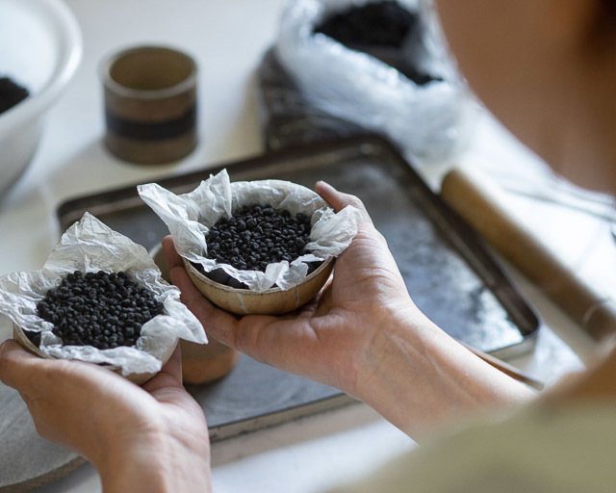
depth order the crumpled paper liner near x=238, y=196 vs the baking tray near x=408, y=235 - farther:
the baking tray
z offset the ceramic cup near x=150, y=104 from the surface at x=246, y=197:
13.9cm
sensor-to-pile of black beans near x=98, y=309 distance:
68.2cm
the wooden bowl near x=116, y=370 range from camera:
65.6cm
